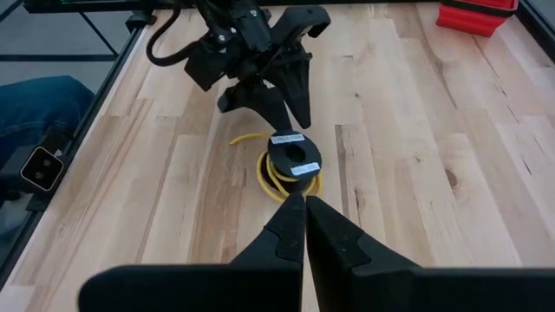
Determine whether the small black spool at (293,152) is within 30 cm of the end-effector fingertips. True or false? true
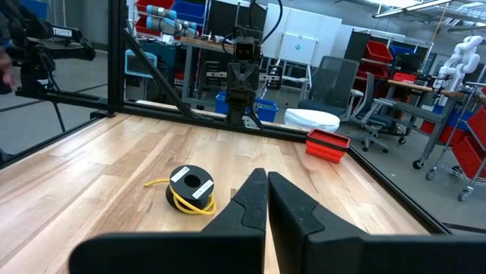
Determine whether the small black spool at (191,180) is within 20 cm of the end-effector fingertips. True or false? false
